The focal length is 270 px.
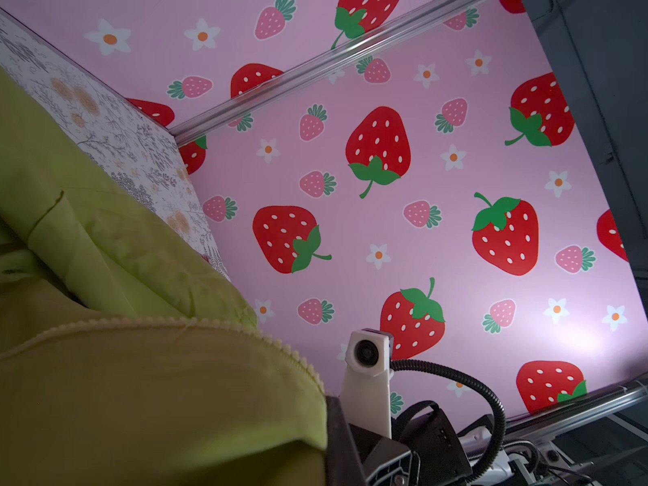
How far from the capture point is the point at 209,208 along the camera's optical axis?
738 mm

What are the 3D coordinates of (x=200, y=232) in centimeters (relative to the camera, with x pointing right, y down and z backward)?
(-27.8, -2.1, -61.2)

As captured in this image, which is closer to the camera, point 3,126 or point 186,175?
point 3,126

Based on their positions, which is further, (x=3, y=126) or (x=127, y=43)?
(x=127, y=43)

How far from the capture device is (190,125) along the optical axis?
717 mm

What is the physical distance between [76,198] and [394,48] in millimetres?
754

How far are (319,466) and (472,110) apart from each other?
0.83m

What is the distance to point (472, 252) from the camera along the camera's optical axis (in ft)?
2.29

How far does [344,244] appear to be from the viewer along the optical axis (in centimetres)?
71.7

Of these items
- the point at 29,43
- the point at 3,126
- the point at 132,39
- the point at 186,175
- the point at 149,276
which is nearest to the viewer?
the point at 3,126

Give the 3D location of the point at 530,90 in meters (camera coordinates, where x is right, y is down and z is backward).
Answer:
(0.520, -0.357, -0.701)

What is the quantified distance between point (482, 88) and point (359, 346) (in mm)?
751

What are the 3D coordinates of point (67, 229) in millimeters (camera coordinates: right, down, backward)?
(-227, -11, -241)

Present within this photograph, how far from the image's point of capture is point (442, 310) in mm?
702

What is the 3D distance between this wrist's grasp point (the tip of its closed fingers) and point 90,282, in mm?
270

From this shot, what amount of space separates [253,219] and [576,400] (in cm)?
96.2

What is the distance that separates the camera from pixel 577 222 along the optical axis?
0.69m

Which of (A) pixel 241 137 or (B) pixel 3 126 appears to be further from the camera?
(A) pixel 241 137

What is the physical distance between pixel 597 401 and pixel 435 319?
450 millimetres

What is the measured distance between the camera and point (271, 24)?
561 mm

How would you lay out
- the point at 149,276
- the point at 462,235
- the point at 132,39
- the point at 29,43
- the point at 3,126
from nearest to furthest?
the point at 3,126 → the point at 149,276 → the point at 29,43 → the point at 132,39 → the point at 462,235

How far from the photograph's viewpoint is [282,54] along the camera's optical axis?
646mm

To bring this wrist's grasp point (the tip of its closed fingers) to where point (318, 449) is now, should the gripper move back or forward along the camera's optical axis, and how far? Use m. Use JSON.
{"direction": "back", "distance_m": 0.026}

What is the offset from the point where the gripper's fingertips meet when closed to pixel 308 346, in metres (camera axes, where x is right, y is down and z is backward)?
(-0.040, 0.207, -0.627)

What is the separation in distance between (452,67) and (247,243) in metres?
0.68

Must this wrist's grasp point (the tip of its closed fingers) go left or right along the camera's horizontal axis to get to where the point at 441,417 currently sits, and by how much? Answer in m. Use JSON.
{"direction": "right", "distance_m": 0.120}

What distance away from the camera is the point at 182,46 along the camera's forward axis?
52.1cm
